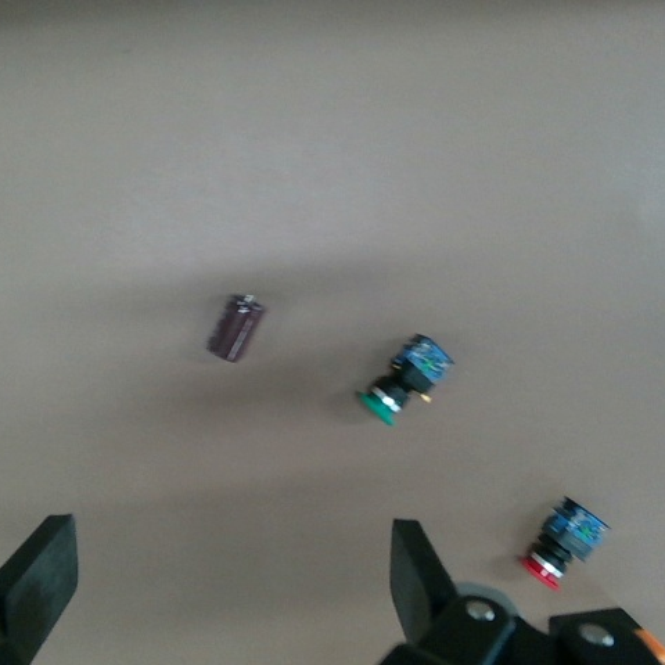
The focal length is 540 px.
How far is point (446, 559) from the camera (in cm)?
50.8
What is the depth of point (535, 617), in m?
0.524
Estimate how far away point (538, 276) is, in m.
0.466
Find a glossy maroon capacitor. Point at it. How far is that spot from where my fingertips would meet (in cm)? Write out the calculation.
Where the fingertips would meet: at (238, 529), depth ≈ 16.4 cm
Glossy maroon capacitor: at (240, 317), depth ≈ 43.6 cm
Forward = object depth − fingertip depth = 43.6 − 16.4 = 27.2 cm
Right of the fingertips ≈ -1.6 cm
Down from the fingertips ≈ -7.3 cm
Straight-line distance = √(forward² + right² + down²) = √(27.2² + (-1.6)² + (-7.3)²) = 28.2 cm
